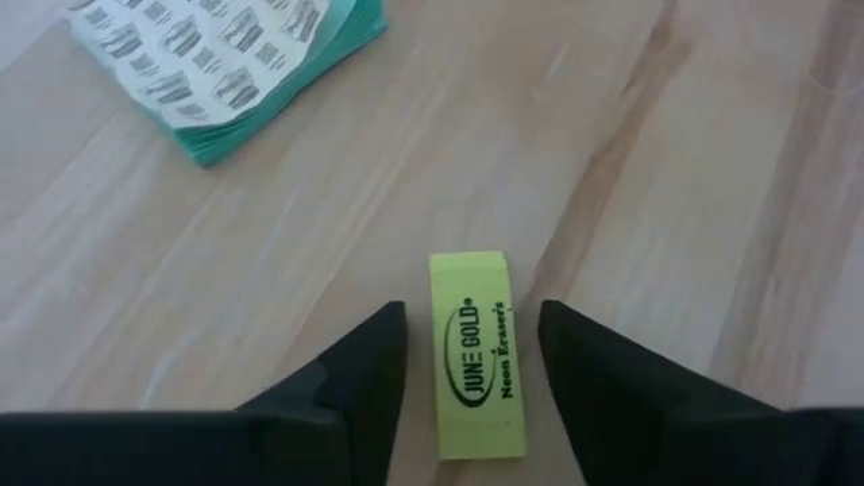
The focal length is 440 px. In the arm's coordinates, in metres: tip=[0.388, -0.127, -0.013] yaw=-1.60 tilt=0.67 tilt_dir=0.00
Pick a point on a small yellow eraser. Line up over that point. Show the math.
Small yellow eraser: pixel (477, 354)
Going straight down, the gripper lands at: (475, 323)
Gap right in the image: about -0.001 m
Gap up in the image: about -0.008 m
Image right, in the arm's axes = (cos(yaw), sin(yaw)) = (cos(-1.60), sin(-1.60)) = (-0.029, -1.000)
Image up, in the arm's axes = (-sin(yaw), cos(yaw)) = (1.000, -0.029)
Move = gap right * image right + gap up * image up = -0.001 * (-0.029, -1.000) + (-0.008) * (1.000, -0.029) = (-0.008, 0.001) m
Goal = tip + move = (0.388, -0.127) + (-0.008, 0.001) = (0.380, -0.126) m
Length of the move = sqrt((-0.008)^2 + 0.001^2) = 0.008 m
Lined up before moving (within 0.02 m)? 0.008 < 0.02, so yes
